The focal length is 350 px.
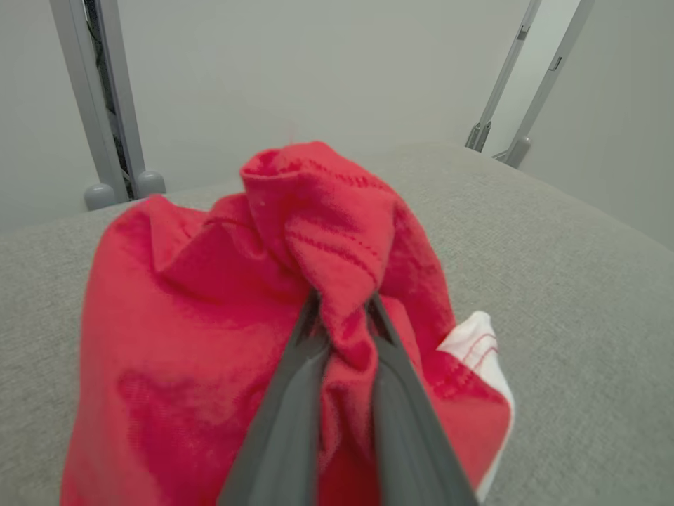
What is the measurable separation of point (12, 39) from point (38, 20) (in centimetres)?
3.2

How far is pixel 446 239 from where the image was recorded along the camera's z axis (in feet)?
1.025

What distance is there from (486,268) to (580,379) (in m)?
0.105

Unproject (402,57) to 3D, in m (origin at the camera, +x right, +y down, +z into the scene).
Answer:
(0.146, -0.430, 0.757)

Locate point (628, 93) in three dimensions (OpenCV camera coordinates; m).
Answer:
(0.735, -0.401, 0.819)

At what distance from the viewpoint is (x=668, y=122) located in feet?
2.502

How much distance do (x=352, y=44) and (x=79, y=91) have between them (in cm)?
45.7

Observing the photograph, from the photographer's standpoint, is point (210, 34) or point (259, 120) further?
point (259, 120)

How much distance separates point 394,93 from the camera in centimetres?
80.9

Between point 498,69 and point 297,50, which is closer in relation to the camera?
point 297,50

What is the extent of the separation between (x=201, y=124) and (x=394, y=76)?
45.0cm

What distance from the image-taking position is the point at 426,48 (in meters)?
0.786

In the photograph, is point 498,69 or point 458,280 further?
point 498,69

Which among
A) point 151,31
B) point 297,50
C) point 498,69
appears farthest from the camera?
point 498,69

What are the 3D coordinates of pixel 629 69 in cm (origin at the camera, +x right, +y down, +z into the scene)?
(72.9, -45.7, 80.6)

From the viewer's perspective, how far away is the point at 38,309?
0.610ft

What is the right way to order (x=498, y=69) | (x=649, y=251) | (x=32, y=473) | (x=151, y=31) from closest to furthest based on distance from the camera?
(x=32, y=473) → (x=649, y=251) → (x=151, y=31) → (x=498, y=69)

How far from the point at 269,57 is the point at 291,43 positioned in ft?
0.151

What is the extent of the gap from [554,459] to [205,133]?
1.940 ft

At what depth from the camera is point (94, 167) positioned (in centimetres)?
48.1

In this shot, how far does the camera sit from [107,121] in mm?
467

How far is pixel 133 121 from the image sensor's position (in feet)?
1.600

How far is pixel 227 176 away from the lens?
64.4 cm
